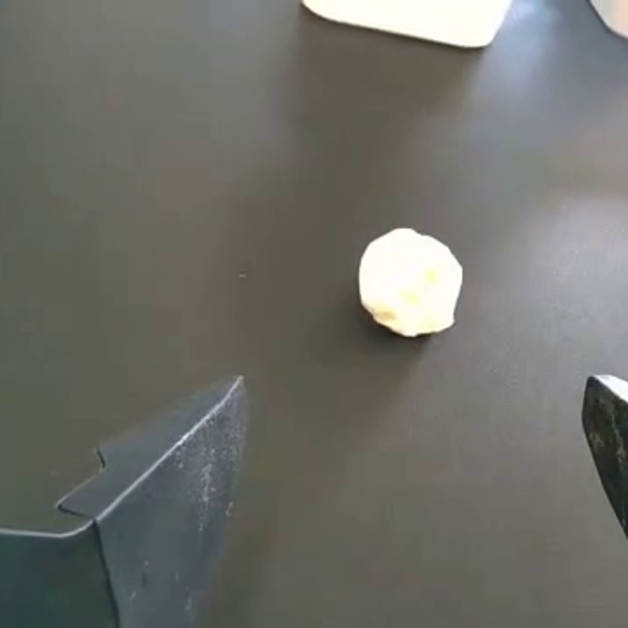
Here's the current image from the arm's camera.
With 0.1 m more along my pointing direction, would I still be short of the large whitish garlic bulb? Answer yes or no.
no

